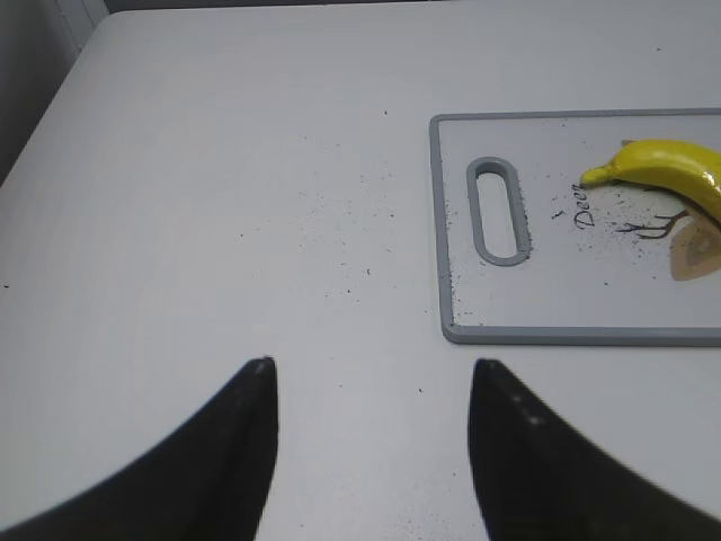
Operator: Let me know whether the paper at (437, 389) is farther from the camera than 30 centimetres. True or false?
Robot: not found
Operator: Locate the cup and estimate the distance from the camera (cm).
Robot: not found
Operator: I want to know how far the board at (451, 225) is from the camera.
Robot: ~42.3 centimetres
